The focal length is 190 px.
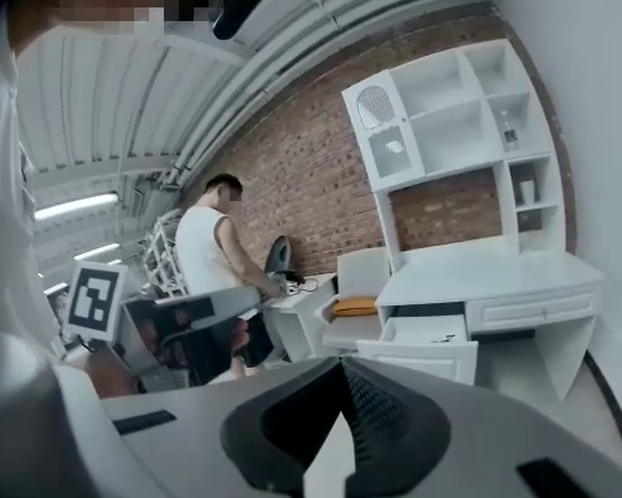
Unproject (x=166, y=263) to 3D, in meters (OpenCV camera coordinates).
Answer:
(-2.142, 0.180, 2.519)

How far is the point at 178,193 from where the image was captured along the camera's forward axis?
113.61 inches

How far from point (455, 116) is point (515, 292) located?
96.5 centimetres

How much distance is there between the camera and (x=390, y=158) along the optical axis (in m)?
0.905

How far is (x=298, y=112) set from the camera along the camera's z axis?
149.0 cm

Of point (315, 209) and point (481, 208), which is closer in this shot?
point (481, 208)

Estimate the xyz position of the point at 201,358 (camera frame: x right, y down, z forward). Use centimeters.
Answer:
(-12.5, 11.7, 17.9)

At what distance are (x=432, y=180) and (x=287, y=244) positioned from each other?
131.0 cm

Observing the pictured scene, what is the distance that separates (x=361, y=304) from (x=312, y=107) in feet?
5.348

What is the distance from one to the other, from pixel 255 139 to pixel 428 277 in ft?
6.600

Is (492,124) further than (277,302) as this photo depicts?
No

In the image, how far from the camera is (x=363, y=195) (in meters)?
1.352

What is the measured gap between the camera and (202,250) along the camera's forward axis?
90.3cm

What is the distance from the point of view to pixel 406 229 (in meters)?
1.213

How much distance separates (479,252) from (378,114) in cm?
99.0

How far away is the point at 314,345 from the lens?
1.232 m

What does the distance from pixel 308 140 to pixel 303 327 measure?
57.57 inches

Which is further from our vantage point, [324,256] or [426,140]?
[324,256]

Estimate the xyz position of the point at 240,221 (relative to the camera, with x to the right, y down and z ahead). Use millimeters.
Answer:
(-853, -332, 2255)

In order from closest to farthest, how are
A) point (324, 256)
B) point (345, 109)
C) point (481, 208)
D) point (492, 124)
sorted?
point (492, 124) → point (481, 208) → point (345, 109) → point (324, 256)

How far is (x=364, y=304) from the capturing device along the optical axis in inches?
49.03

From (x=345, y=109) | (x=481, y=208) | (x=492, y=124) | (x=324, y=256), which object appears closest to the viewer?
(x=492, y=124)

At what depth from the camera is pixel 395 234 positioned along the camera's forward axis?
3.873ft
